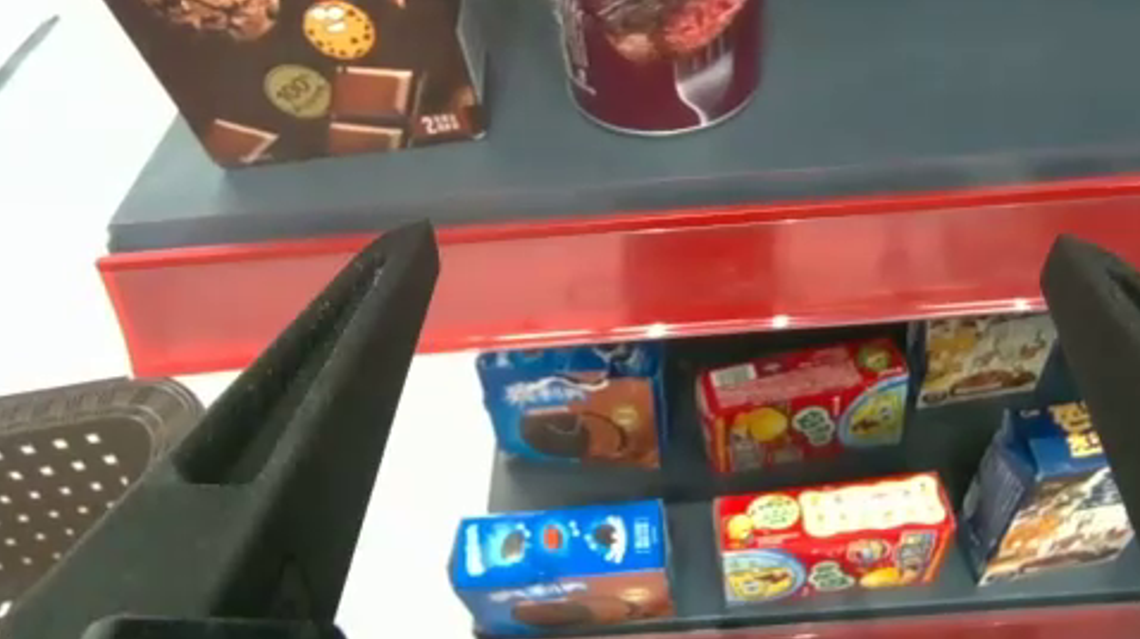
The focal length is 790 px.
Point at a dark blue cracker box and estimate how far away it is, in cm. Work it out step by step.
Pixel: (559, 568)
Edges: (453, 580), (666, 561)
Apparent size = √((666 - 453)² + (580 - 561)²) = 214 px
True size ≈ 13.6 cm
Distance from the camera = focal length · true size / apparent size = 790 · 13.6 / 214 = 50.2 cm
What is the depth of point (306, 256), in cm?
23.5
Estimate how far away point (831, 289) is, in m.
0.244
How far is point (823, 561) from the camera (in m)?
0.520
